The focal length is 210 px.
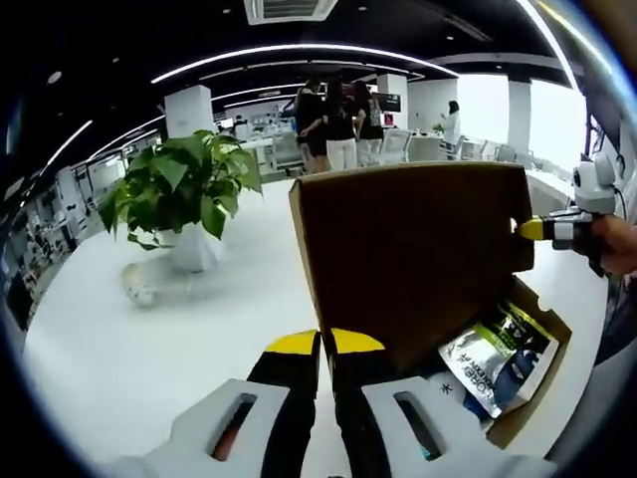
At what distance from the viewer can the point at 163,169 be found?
225mm

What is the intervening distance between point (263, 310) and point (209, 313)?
10.5cm

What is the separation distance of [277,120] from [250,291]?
244.48 inches

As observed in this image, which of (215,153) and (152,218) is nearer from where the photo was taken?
(152,218)

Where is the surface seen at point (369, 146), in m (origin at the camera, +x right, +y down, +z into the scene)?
(0.612, -1.250, 2.675)

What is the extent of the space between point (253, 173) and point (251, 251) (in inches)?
7.22

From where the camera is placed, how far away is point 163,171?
0.22 m

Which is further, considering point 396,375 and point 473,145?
point 473,145

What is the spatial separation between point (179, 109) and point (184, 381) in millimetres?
5707

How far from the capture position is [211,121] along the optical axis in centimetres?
438.4

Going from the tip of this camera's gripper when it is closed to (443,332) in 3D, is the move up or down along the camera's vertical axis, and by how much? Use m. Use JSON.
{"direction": "down", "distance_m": 0.051}

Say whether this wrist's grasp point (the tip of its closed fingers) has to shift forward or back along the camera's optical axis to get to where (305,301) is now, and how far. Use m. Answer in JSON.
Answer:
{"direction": "forward", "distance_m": 0.220}

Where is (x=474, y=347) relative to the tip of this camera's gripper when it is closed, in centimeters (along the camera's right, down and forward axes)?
(17.7, 7.8, 5.1)

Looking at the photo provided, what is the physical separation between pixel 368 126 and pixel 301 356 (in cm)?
295.8

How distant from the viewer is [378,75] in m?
5.11

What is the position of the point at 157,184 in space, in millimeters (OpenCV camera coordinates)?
(-291, -91, 270)

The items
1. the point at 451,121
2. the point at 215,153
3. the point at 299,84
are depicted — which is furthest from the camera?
the point at 299,84

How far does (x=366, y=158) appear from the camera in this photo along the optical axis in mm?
2724

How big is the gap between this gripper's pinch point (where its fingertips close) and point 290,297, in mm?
243

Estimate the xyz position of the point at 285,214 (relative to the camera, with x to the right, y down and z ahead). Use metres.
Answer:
(-0.123, -0.070, 0.634)

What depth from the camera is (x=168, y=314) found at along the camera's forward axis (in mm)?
308

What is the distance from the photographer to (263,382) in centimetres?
6.1

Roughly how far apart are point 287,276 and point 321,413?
10.38 inches

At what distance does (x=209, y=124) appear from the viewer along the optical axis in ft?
13.93

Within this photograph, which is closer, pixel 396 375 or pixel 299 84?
pixel 396 375

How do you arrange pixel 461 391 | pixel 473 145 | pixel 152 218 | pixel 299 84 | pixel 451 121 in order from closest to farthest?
pixel 461 391
pixel 152 218
pixel 451 121
pixel 473 145
pixel 299 84

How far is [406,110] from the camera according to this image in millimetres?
5712
